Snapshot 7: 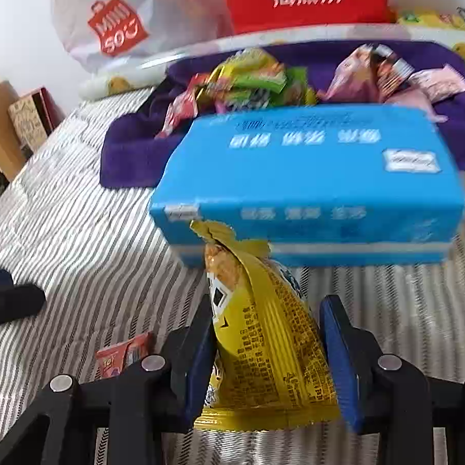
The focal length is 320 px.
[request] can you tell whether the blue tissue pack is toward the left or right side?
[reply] Right.
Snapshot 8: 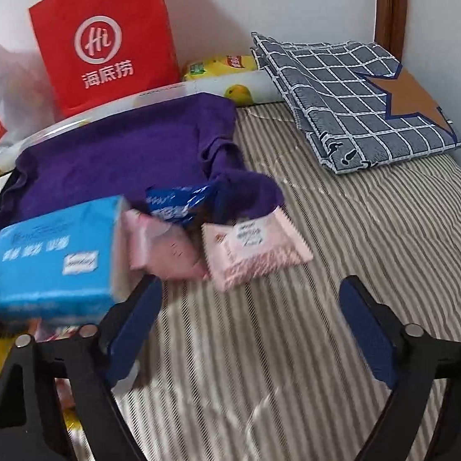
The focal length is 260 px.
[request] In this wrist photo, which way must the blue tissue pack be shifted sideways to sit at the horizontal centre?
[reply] Right.
